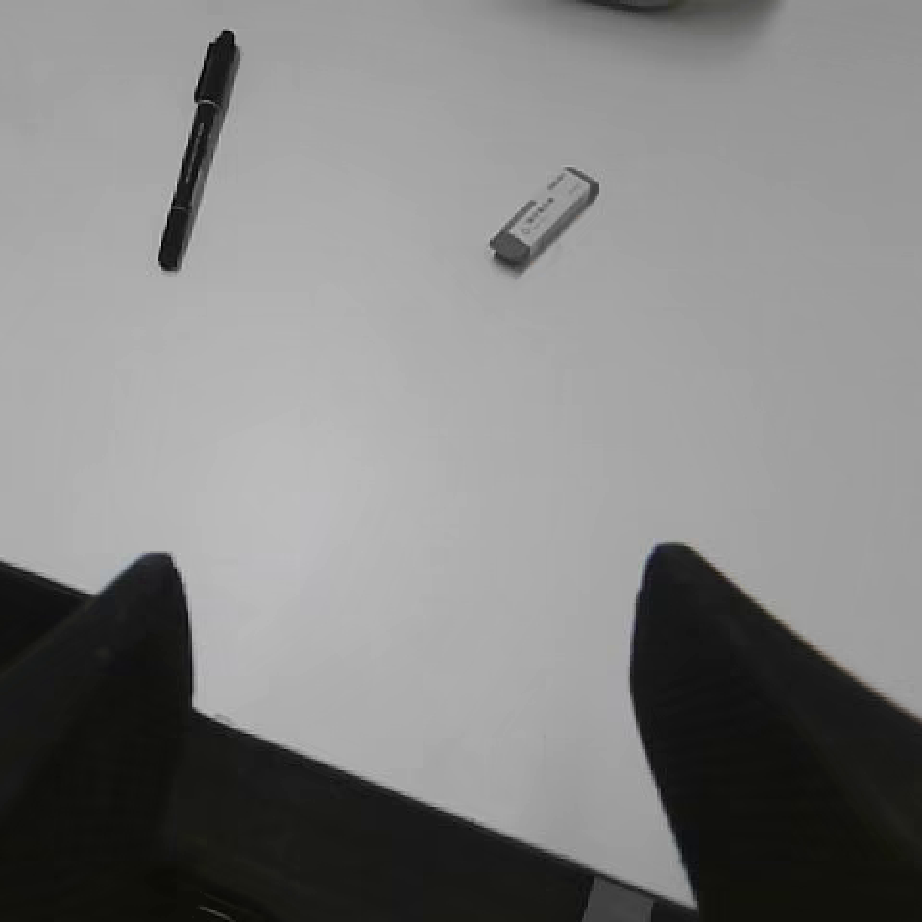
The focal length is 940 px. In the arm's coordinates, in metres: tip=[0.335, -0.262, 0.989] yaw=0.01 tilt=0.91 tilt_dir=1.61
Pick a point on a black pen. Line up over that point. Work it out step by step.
Black pen: at (219, 68)
Where the gripper would land: (432, 803)
Offset right in the picture ≈ -0.093 m
Offset up in the picture ≈ 0.323 m
Picture right, in the arm's axes = (cos(yaw), sin(yaw)) = (cos(0.01), sin(0.01)) = (1.000, 0.010)
Picture up, in the arm's axes = (-sin(yaw), cos(yaw)) = (-0.010, 1.000)
Move = offset right × picture right + offset up × picture up = -0.093 × (1.000, 0.010) + 0.323 × (-0.010, 1.000) = (-0.096, 0.322) m
Goal = tip + move = (0.335, -0.262) + (-0.096, 0.322) = (0.239, 0.060) m
Length of the move = √((-0.096)² + 0.322²) = 0.336 m
Lined up before the move (within 0.02 m)? 0.336 ≥ 0.02, so no
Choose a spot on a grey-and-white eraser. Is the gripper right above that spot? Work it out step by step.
Grey-and-white eraser: at (569, 193)
Where the gripper would land: (432, 803)
Offset right in the picture ≈ 0.064 m
Offset up in the picture ≈ 0.245 m
Picture right, in the arm's axes = (cos(yaw), sin(yaw)) = (cos(0.01), sin(0.01)) = (1.000, 0.010)
Picture up, in the arm's axes = (-sin(yaw), cos(yaw)) = (-0.010, 1.000)
Move = offset right × picture right + offset up × picture up = 0.064 × (1.000, 0.010) + 0.245 × (-0.010, 1.000) = (0.062, 0.246) m
Goal = tip + move = (0.335, -0.262) + (0.062, 0.246) = (0.397, -0.016) m
Length of the move = √(0.062² + 0.246²) = 0.254 m
Lined up (within 0.02 m)? 0.254 ≥ 0.02, so no
